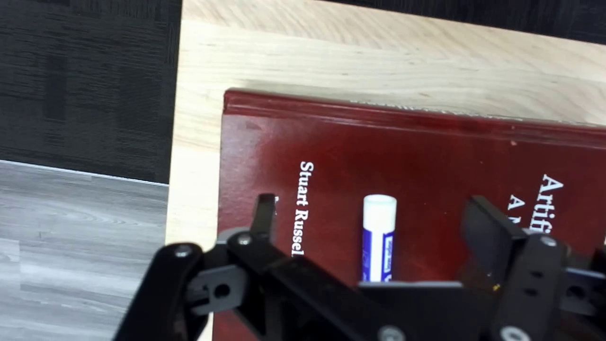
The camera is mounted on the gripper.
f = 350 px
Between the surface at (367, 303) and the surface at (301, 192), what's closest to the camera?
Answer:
the surface at (367, 303)
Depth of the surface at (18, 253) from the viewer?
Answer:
roughly 121.2 centimeters
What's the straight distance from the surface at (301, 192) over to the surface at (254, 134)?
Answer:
roughly 4.6 centimeters
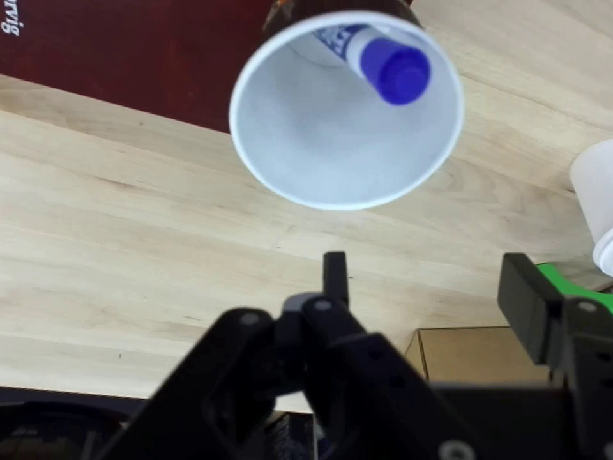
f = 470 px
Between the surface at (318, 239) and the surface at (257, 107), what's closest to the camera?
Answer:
the surface at (257, 107)
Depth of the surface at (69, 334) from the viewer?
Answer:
roughly 58.6 centimeters
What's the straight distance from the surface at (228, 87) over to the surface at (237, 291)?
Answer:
roughly 28.6 centimeters
